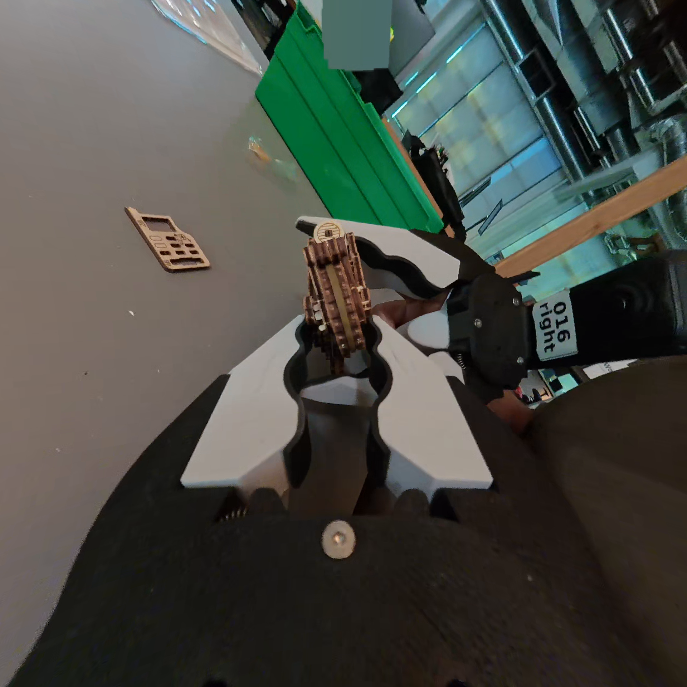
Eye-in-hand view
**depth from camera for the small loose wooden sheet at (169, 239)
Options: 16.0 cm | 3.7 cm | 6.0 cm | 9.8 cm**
16.0 cm

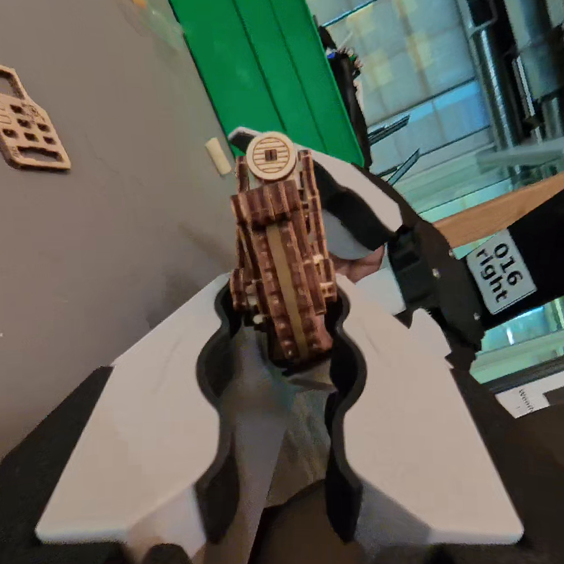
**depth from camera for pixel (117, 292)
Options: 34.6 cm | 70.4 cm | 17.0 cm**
17.0 cm

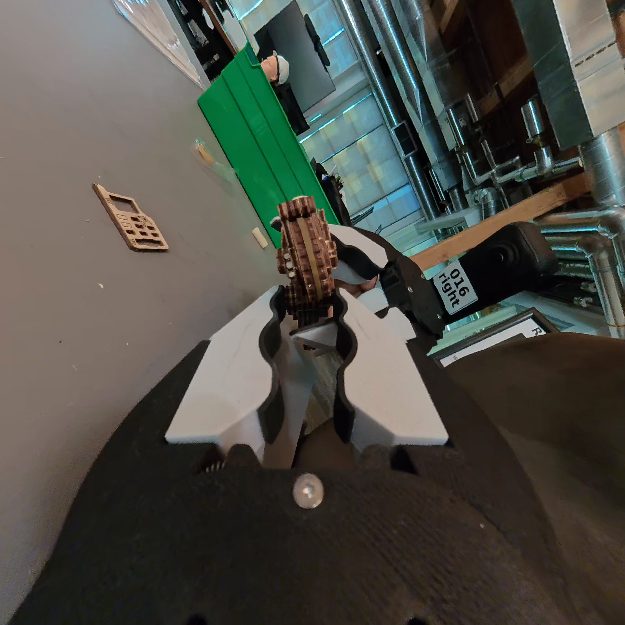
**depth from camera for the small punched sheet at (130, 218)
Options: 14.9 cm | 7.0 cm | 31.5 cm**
14.9 cm

